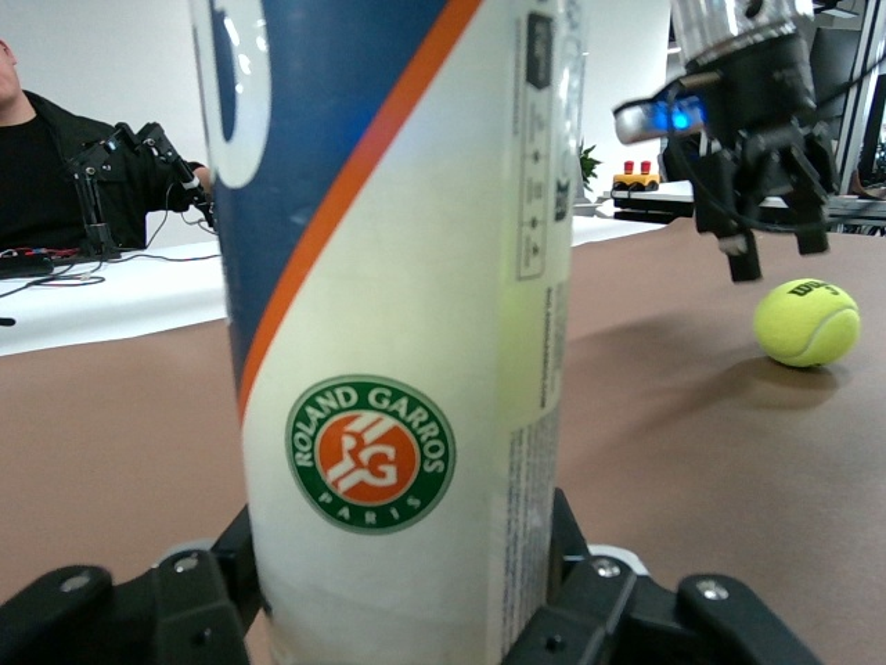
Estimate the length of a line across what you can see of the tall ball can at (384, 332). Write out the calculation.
Physical size ≈ 5.9 cm
Edge pixels: (231, 332), (564, 332)
Apparent size = 564 − 231 = 333 px
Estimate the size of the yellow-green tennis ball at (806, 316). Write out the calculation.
Physical size ≈ 6.5 cm
Edge pixels: (806, 279), (806, 366)
Apparent size = 366 − 279 = 87 px
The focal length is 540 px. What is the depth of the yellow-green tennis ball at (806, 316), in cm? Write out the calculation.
Depth = focal length × physical size / apparent size = 540 × 6.5 / 87 = 40.3 cm
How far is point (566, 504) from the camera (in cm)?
13.2
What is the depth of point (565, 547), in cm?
11.7
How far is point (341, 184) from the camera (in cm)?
7.8
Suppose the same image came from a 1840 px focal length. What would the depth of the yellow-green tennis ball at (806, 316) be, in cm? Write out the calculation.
Depth = focal length × physical size / apparent size = 1840 × 6.5 / 87 = 137.5 cm
